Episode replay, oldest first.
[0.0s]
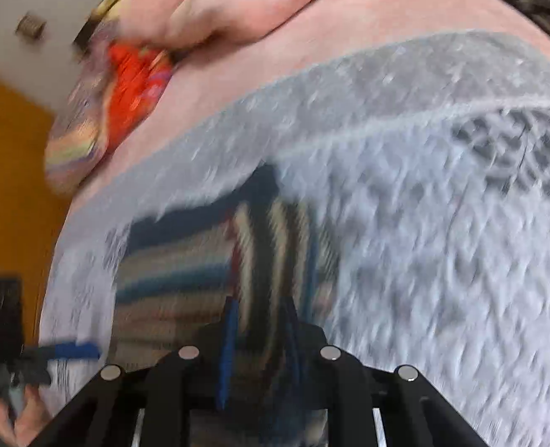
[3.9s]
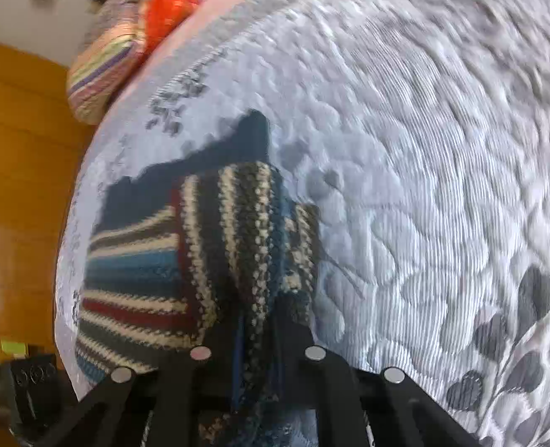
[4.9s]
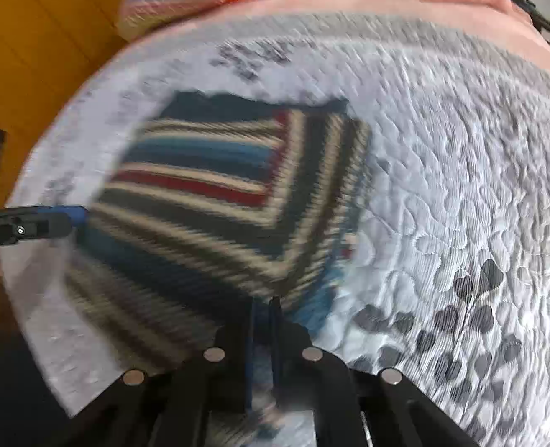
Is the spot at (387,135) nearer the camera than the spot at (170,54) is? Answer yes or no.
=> yes
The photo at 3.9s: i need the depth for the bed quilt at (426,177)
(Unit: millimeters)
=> The camera is 111 mm from the bed quilt at (426,177).
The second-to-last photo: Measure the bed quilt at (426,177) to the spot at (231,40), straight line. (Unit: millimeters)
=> 333 mm or so.
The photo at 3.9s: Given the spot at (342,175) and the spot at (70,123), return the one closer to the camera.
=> The spot at (342,175) is closest.
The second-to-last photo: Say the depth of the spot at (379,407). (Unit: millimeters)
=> About 60 mm from the camera.
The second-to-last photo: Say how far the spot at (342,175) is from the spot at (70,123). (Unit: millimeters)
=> About 2412 mm apart.
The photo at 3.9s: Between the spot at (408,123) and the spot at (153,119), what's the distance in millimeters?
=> Close to 377 mm.
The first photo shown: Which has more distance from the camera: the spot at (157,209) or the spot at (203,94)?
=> The spot at (203,94), by depth.
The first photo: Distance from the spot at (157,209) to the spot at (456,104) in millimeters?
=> Close to 433 mm.
